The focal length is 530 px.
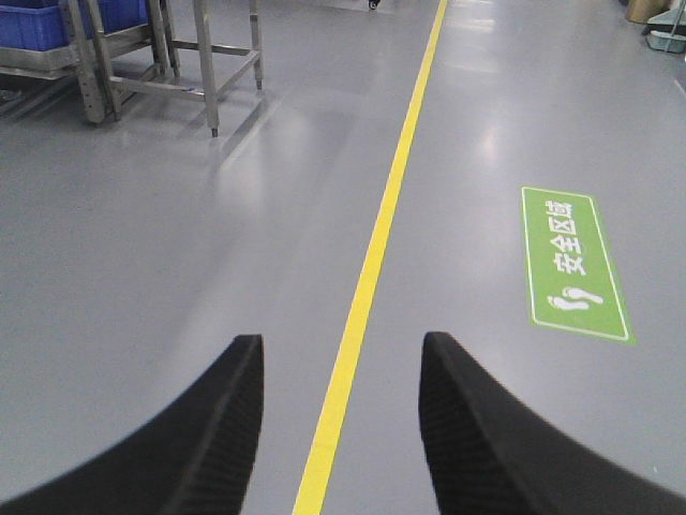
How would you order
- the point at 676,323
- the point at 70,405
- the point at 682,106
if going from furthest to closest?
1. the point at 682,106
2. the point at 676,323
3. the point at 70,405

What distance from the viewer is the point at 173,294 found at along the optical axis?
5.238 ft

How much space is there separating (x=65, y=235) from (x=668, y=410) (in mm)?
1872

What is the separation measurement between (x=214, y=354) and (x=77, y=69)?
1538 mm

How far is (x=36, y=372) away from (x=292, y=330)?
2.132 feet

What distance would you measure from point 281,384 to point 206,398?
1.207 metres

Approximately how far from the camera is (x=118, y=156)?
7.312ft

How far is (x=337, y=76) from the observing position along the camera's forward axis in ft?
10.003

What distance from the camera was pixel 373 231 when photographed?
1.770 m

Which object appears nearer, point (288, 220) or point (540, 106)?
point (288, 220)

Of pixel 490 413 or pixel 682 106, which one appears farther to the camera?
pixel 682 106

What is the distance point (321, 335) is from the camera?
1372 millimetres

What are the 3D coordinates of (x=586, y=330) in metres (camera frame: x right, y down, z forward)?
(0.658, 0.243, 1.435)

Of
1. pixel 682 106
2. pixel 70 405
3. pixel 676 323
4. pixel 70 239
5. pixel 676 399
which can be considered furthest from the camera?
pixel 682 106

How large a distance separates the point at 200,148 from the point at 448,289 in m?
1.314

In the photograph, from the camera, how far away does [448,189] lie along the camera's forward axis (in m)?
2.030

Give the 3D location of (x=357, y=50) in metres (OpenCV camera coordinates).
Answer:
(0.097, -1.216, 3.402)

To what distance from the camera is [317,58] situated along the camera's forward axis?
3253 mm

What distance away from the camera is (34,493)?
0.063 meters

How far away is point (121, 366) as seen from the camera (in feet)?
4.536

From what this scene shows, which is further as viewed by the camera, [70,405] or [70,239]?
[70,239]

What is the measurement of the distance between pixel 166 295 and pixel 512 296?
1.017 m

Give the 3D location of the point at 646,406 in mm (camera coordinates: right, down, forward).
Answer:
(781, 425, 1370)
